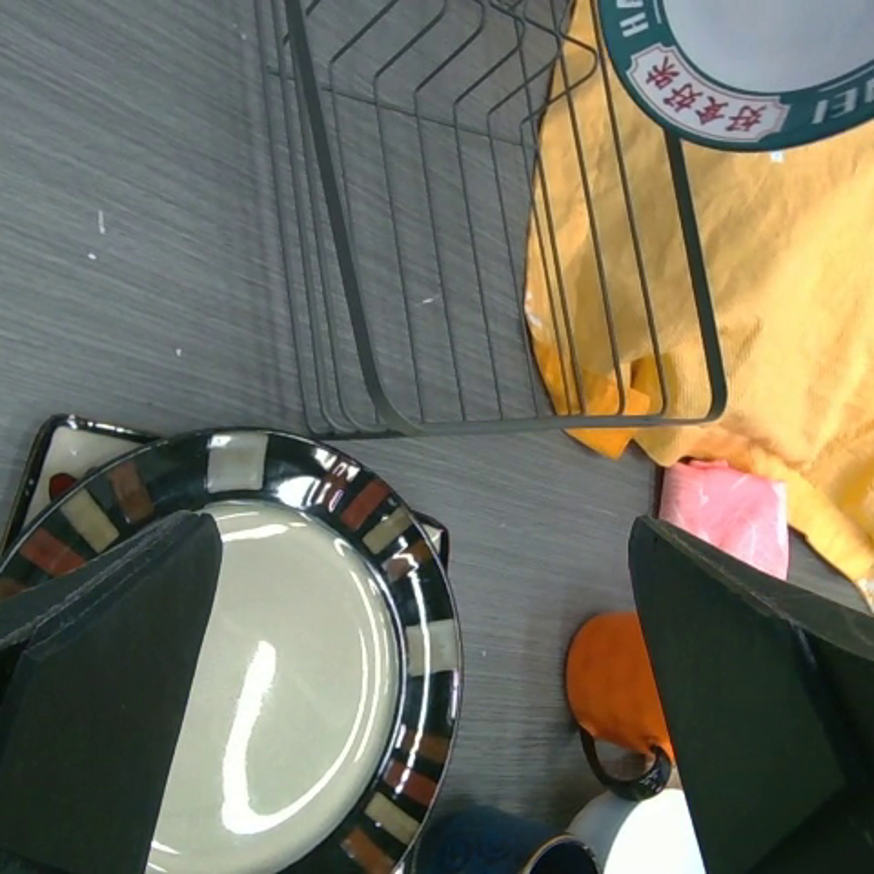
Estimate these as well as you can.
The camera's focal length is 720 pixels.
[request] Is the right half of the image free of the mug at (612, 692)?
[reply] no
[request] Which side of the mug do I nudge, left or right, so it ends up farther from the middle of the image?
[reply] left
